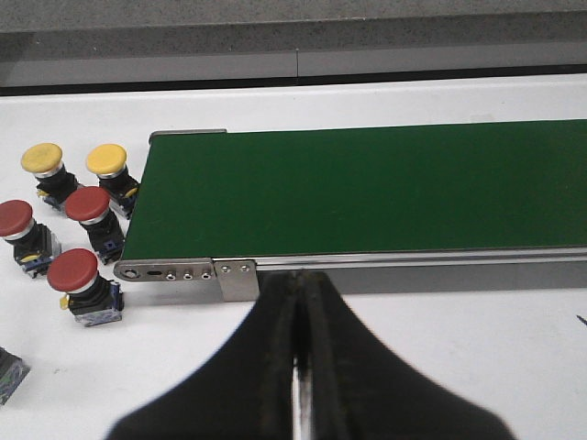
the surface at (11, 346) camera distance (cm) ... 39.6
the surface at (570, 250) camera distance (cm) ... 36.2
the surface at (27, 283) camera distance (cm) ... 43.4
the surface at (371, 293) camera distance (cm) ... 41.7
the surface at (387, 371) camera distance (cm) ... 7.1
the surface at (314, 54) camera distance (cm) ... 58.0
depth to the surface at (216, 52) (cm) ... 57.4
